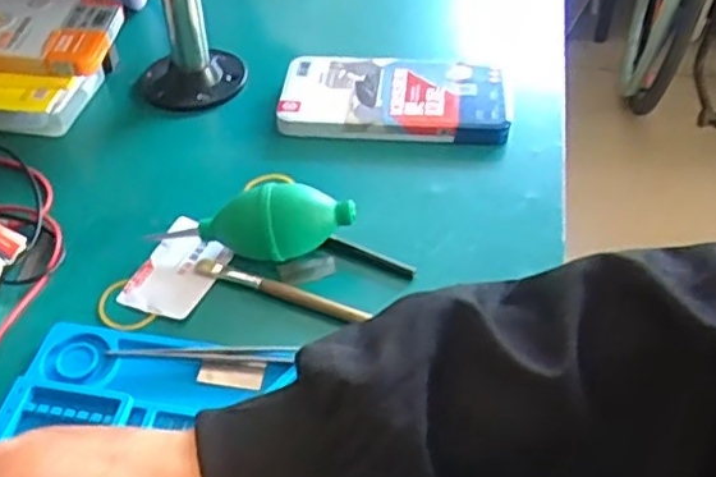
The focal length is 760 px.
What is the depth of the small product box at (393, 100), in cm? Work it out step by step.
Endpoints: (279, 97), (512, 108)
Actual size: about 19.2 cm
Apparent size = sqrt((512 - 279)^2 + (108 - 97)^2) = 233 px
Distance = focal length * actual size / apparent size = 760 * 19.2 / 233 = 62.6 cm
